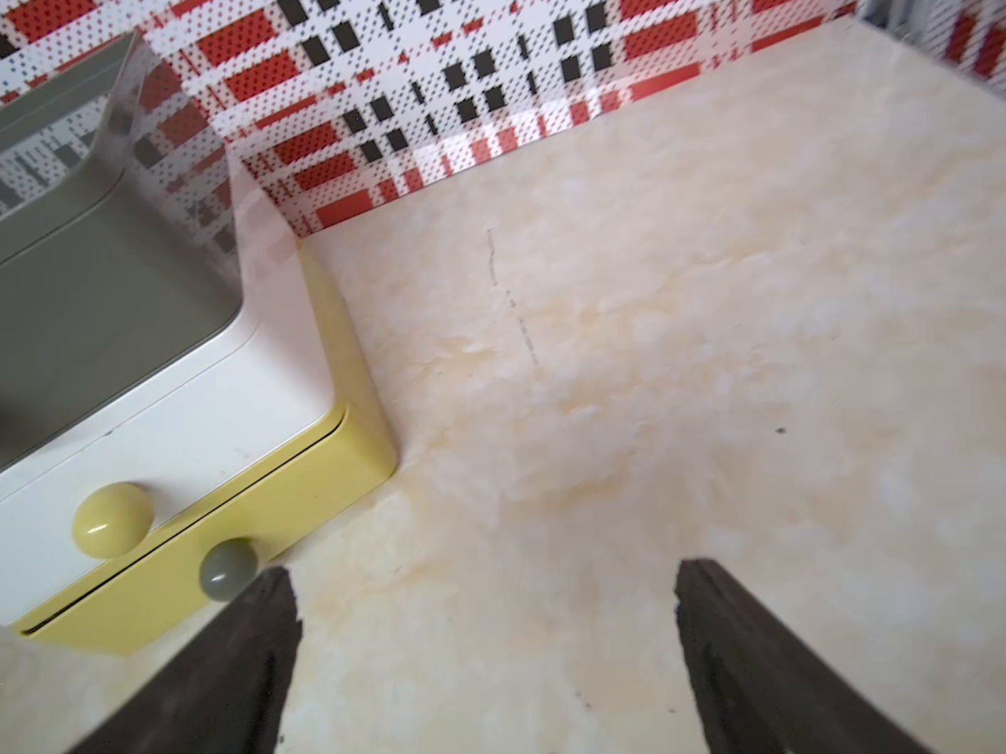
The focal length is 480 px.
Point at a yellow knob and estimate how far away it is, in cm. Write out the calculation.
Position in the image: (115, 518)
Edges: (97, 490), (128, 551)
Size in pixels = sqrt((128 - 97)^2 + (551 - 490)^2) = 68 px
Actual size ≈ 2.8 cm
Distance = focal length * actual size / size in pixels = 480 * 2.8 / 68 = 19.8 cm
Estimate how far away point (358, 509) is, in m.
0.299
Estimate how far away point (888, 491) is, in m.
0.217
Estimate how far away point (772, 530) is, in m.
0.223
